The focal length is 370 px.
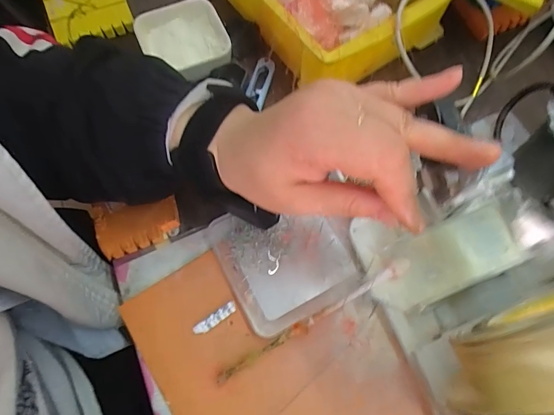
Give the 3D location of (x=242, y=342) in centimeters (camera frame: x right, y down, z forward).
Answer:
(-2.6, 10.6, 29.3)

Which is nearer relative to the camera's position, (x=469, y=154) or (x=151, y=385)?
(x=469, y=154)

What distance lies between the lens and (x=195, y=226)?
331mm

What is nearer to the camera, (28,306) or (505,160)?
(505,160)

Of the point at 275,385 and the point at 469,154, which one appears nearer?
the point at 469,154

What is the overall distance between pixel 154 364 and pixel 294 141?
0.213 metres

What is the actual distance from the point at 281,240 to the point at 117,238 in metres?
0.136

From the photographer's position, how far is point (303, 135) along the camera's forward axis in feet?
0.585

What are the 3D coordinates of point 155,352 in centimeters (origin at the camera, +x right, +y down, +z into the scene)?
(-9.3, 11.2, 29.1)

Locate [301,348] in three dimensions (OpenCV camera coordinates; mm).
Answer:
(19, 107, 281)

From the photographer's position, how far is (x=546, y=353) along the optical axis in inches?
4.32

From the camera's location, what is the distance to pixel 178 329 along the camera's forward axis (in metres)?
0.293

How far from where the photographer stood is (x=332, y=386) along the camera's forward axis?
0.909 feet

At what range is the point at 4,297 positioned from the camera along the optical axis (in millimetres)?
254

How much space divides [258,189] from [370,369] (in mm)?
171

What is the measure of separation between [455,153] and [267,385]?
0.210 meters

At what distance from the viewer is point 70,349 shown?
350 millimetres

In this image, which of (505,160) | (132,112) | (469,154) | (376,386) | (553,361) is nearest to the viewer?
(553,361)

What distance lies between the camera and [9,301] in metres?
0.255

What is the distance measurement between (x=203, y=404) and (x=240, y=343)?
1.91 inches

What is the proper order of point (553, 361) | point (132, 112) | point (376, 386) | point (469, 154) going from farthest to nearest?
point (376, 386), point (132, 112), point (469, 154), point (553, 361)

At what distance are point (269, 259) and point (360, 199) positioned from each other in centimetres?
13.7

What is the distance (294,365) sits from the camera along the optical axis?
27.9 cm
